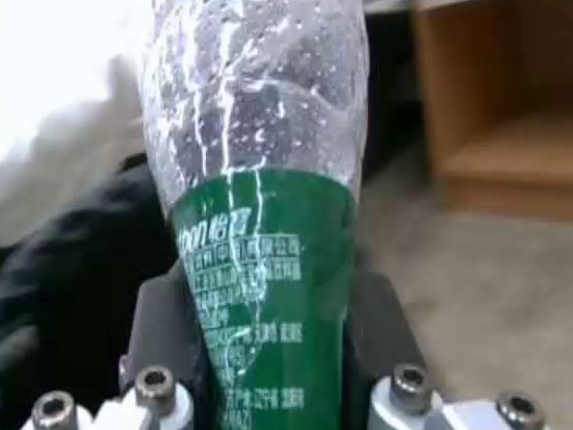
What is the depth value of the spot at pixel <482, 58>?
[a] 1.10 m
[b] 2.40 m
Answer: a
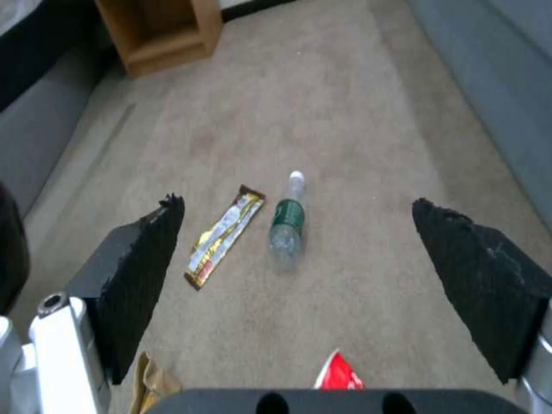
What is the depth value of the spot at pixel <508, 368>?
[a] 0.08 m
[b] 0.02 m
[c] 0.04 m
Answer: a
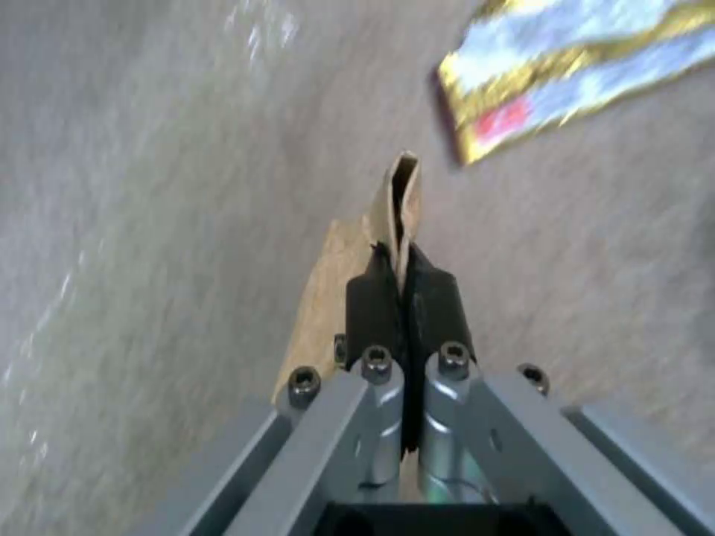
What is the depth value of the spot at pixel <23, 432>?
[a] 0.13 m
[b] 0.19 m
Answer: b
